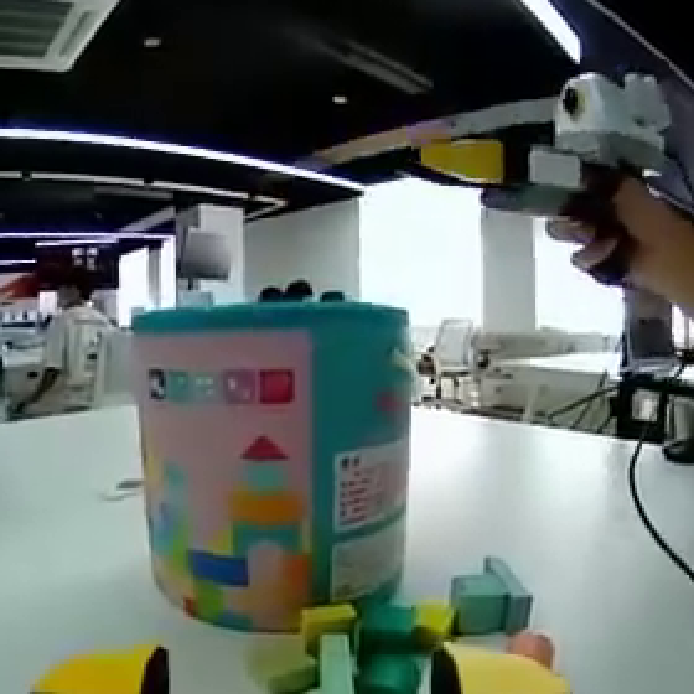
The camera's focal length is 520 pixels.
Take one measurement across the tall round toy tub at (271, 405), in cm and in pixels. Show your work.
True span ≈ 17.1 cm
Opposite edges: (145, 476), (407, 456)
Span in the image = sqrt((407 - 145)^2 + (476 - 456)^2) = 263 px
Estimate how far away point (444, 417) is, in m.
1.022
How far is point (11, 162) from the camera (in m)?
4.393
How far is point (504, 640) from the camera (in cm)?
29.2
